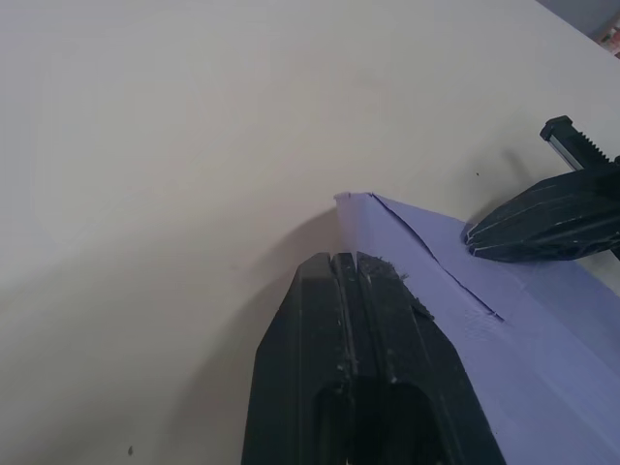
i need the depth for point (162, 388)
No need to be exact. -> Measured from the camera, point (162, 388) is 3in away.
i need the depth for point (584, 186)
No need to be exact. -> Measured from the camera, point (584, 186) is 6in away.
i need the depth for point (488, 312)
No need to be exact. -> Measured from the camera, point (488, 312) is 5in away.
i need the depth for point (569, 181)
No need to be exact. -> Measured from the camera, point (569, 181) is 6in away.
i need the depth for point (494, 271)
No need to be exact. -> Measured from the camera, point (494, 271) is 6in away.
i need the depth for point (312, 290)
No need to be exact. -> Measured from the camera, point (312, 290) is 3in away.
